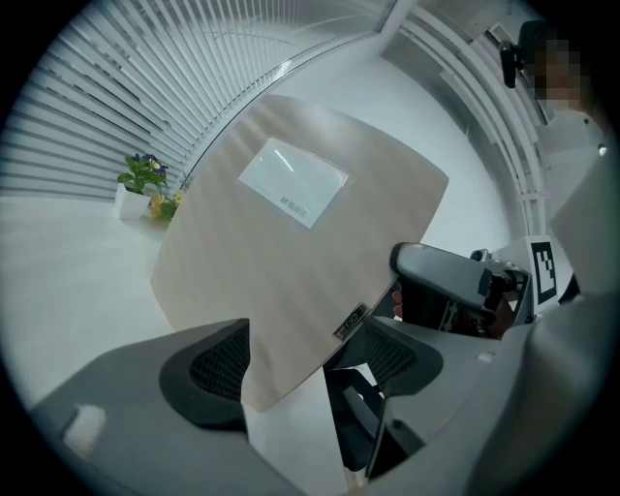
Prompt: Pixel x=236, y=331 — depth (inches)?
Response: 2.6 in

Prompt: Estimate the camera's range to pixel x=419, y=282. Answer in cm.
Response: 8.2 cm

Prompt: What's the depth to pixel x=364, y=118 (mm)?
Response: 674 mm

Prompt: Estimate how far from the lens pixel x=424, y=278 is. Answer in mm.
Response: 80 mm

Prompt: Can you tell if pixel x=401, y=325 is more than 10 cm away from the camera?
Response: no

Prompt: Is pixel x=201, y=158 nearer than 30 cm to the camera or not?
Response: no

